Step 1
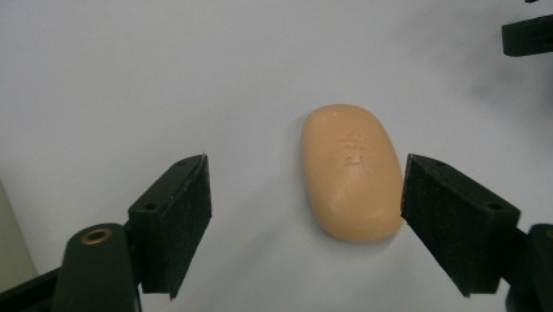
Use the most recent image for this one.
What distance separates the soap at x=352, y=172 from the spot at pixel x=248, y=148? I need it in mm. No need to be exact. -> 72
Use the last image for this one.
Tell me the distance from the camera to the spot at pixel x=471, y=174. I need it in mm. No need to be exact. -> 189
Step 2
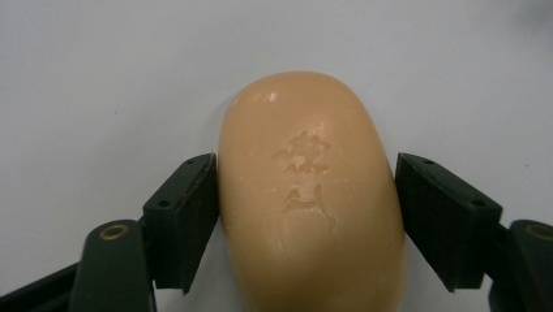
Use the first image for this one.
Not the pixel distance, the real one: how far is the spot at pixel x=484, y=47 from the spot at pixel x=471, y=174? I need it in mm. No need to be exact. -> 149
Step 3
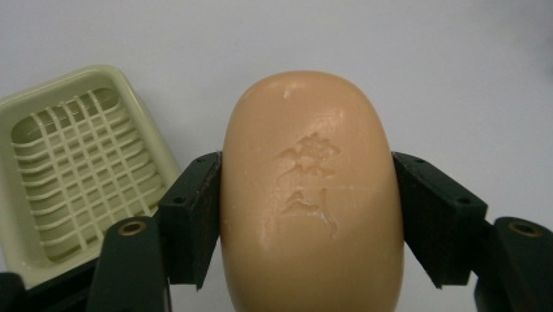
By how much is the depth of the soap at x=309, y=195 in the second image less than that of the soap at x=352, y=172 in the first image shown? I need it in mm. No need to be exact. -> 83
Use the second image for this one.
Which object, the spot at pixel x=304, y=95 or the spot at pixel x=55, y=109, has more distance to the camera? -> spot at pixel x=55, y=109
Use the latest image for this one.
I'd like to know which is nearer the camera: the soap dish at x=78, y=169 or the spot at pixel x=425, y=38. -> soap dish at x=78, y=169
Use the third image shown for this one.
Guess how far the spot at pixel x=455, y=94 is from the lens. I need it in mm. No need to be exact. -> 227
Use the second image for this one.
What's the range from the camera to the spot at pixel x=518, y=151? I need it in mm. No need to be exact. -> 115
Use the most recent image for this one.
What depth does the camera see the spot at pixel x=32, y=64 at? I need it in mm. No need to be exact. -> 223
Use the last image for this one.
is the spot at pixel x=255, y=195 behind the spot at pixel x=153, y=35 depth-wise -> No.
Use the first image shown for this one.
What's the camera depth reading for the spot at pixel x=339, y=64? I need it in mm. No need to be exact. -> 241
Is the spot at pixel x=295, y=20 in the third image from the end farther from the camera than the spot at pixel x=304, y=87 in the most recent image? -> Yes.
